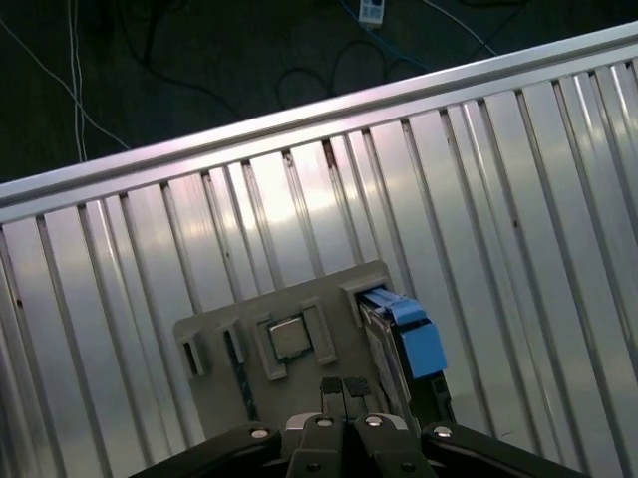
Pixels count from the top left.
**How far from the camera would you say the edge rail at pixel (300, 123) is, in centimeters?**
38.2

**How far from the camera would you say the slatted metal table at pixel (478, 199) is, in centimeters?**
38.6

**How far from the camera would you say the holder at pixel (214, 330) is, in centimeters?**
36.2

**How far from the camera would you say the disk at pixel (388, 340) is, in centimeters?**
23.6

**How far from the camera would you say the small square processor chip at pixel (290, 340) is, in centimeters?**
35.6

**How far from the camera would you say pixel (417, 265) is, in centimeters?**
38.1

